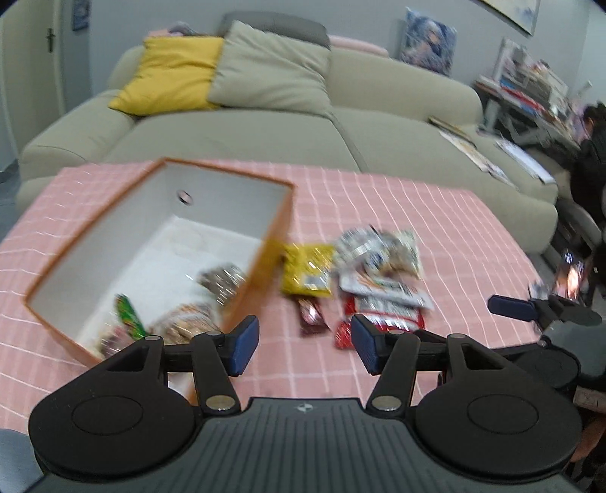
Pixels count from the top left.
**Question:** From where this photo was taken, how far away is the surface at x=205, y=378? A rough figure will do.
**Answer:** about 3 inches

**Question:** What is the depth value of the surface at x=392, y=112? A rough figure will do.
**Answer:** about 46 inches

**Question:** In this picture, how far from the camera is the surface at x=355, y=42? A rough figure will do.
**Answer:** about 42 inches

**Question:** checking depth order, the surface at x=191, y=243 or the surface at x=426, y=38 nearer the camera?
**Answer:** the surface at x=191, y=243

